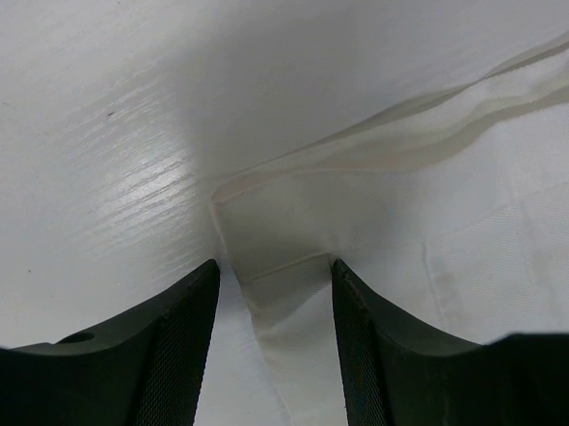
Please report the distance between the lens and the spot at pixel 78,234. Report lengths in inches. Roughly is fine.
6 inches
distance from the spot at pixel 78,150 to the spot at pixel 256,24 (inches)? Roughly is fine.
3 inches
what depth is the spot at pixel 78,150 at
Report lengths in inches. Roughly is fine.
5 inches
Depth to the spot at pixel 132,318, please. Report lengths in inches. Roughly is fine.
3 inches
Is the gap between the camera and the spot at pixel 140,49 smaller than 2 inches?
no
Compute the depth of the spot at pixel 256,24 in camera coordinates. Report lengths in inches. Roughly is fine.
5 inches
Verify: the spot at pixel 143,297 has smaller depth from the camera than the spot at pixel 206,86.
no
